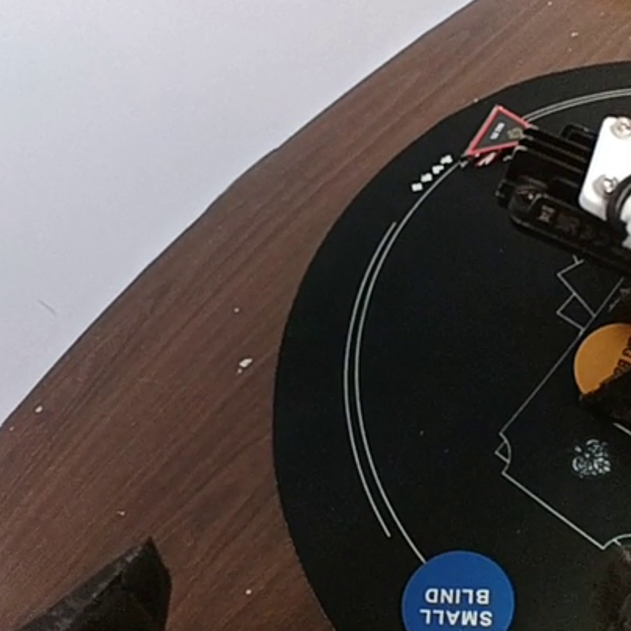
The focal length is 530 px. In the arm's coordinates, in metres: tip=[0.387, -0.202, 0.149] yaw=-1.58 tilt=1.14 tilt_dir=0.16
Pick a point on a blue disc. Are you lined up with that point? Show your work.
Blue disc: at (458, 606)
Where the gripper would land, going straight down: (488, 627)
Error right in the image ≈ -0.012 m
Error up in the image ≈ 0.011 m
Image right, in the arm's axes = (cos(yaw), sin(yaw)) = (cos(-1.58), sin(-1.58)) = (-0.009, -1.000)
Image up, in the arm's axes = (-sin(yaw), cos(yaw)) = (1.000, -0.009)
Move = error right × image right + error up × image up = -0.012 × (-0.009, -1.000) + 0.011 × (1.000, -0.009) = (0.011, 0.012) m
Goal = tip + move = (0.387, -0.202) + (0.011, 0.012) = (0.398, -0.190) m
Length of the move = √(0.011² + 0.012²) = 0.016 m
Lined up (within 0.02 m)? 0.016 < 0.02, so yes
